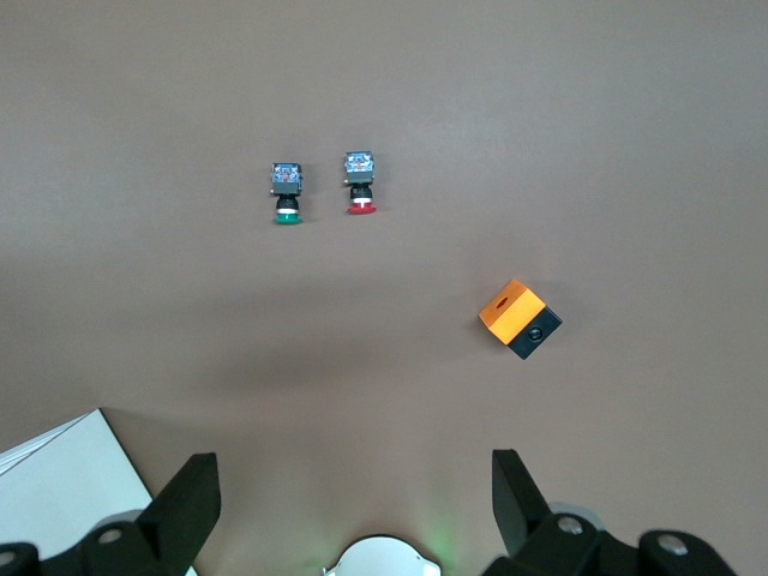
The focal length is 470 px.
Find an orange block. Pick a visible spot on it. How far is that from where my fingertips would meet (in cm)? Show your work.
Where the fingertips would meet: pixel (356, 458), depth ≈ 16.4 cm
Orange block: pixel (516, 306), depth ≈ 59.2 cm
Forward = object depth − fingertip depth = 59.2 − 16.4 = 42.8 cm
Right of the fingertips ≈ 17.6 cm
Down from the fingertips ≈ -3.8 cm
Total distance = √(forward² + right² + down²) = √(42.8² + 17.6² + (-3.8)²) = 46.4 cm
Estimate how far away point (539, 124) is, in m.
0.618
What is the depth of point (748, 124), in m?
0.610
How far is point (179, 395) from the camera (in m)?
0.709
